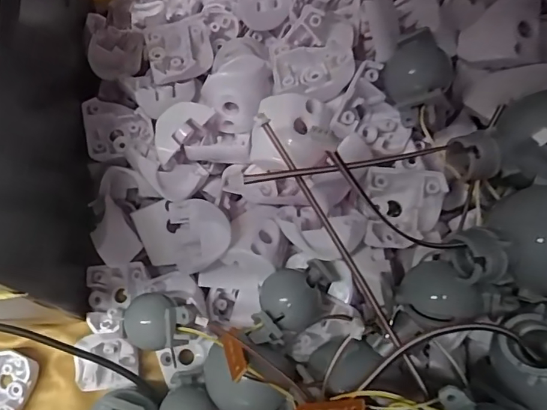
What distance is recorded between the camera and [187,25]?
22.5 cm

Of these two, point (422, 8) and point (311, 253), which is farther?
point (422, 8)

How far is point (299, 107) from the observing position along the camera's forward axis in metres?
0.194

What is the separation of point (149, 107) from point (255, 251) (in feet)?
0.274

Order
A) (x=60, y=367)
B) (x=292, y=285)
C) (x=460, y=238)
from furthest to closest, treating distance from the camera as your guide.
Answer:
(x=60, y=367) > (x=292, y=285) > (x=460, y=238)

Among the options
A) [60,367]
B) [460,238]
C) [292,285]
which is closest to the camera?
[460,238]

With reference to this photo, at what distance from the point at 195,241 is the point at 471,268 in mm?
102

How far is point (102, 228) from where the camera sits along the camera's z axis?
0.670 feet

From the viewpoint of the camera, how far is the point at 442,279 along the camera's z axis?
0.176 metres

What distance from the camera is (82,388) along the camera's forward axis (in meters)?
0.216

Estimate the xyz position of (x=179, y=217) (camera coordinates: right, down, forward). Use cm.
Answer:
(-4.4, 0.6, 21.1)

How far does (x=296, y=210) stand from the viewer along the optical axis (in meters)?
0.213

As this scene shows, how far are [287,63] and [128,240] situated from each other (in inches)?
4.27

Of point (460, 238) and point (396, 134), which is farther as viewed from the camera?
point (396, 134)

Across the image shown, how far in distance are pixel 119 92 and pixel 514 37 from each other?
7.17 inches

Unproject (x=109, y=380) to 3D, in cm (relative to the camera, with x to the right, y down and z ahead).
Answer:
(-8.1, 8.6, 21.9)

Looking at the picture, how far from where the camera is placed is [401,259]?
0.696 feet

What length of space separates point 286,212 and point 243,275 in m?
0.035

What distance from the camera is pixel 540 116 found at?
193mm

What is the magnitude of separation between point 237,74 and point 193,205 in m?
0.059

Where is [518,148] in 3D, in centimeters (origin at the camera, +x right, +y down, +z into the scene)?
(8.7, -2.1, 19.2)

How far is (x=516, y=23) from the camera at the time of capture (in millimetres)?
215

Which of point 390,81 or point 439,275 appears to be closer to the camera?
point 439,275
